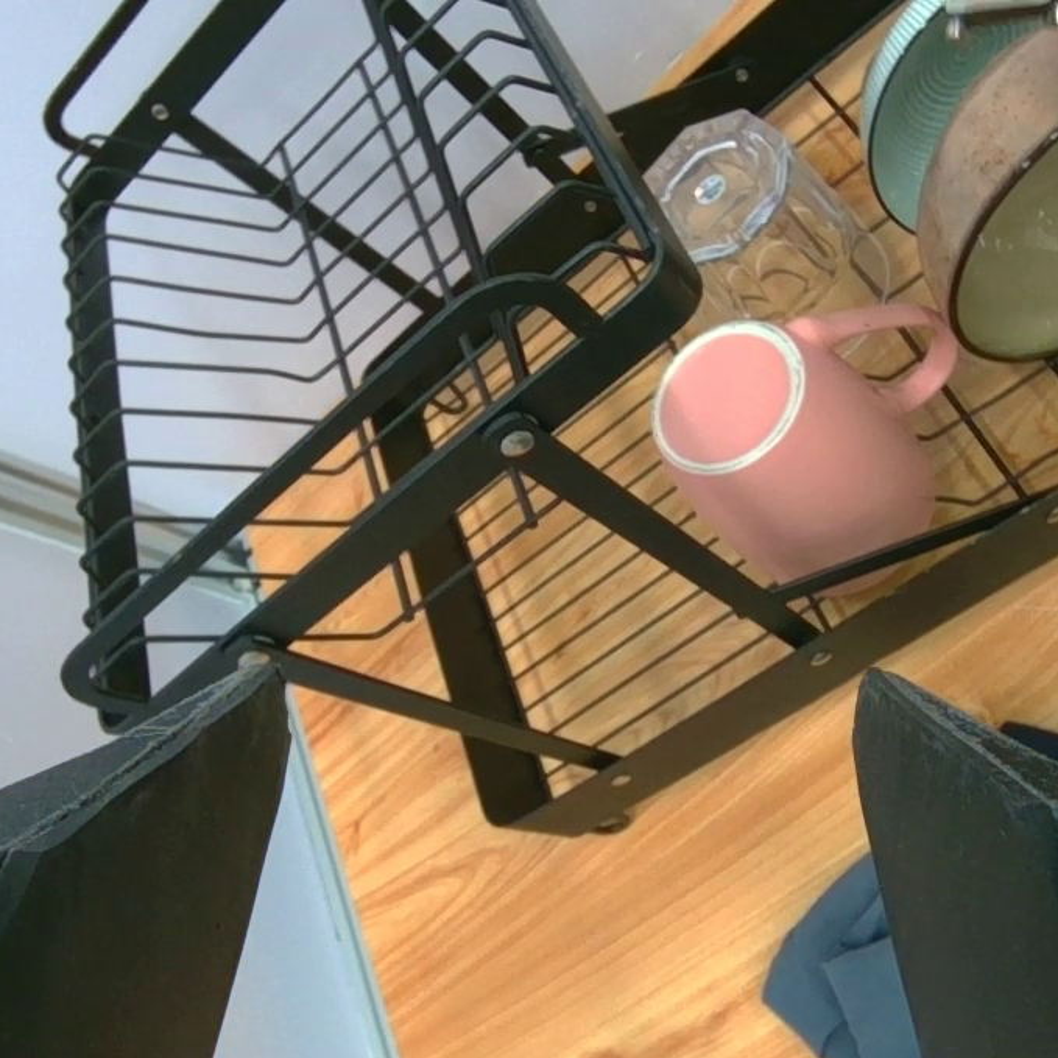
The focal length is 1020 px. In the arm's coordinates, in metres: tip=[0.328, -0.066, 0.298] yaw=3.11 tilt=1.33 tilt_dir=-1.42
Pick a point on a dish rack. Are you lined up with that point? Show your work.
Dish rack: at (513, 438)
Where the gripper would land, going straight down: (1036, 874)
Offset right in the picture ≈ -0.045 m
Offset up in the picture ≈ 0.078 m
Picture right, in the arm's axes = (cos(yaw), sin(yaw)) = (cos(3.11), sin(3.11)) = (-1.000, 0.032)
Picture up, in the arm's axes = (-sin(yaw), cos(yaw)) = (-0.032, -1.000)
Move = offset right · picture right + offset up · picture up = -0.045 · (-1.000, 0.032) + 0.078 · (-0.032, -1.000) = (0.043, -0.079) m
New position = tip + move = (0.328, -0.066) + (0.043, -0.079) = (0.371, -0.145) m
Length of the move = √(0.043² + (-0.079)²) = 0.090 m
Lined up (within 0.02 m)? 0.090 ≥ 0.02, so no
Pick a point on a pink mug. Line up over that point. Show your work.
Pink mug: at (793, 444)
Where the gripper would land, going straight down: (1036, 874)
Offset right in the picture ≈ -0.026 m
Offset up in the picture ≈ 0.123 m
Picture right, in the arm's axes = (cos(yaw), sin(yaw)) = (cos(3.11), sin(3.11)) = (-1.000, 0.032)
Picture up, in the arm's axes = (-sin(yaw), cos(yaw)) = (-0.032, -1.000)
Move = offset right · picture right + offset up · picture up = -0.026 · (-1.000, 0.032) + 0.123 · (-0.032, -1.000) = (0.022, -0.124) m
New position = tip + move = (0.328, -0.066) + (0.022, -0.124) = (0.350, -0.190) m
Length of the move = √(0.022² + (-0.124)²) = 0.126 m
Already lined up (within 0.02 m)? 0.126 ≥ 0.02, so no
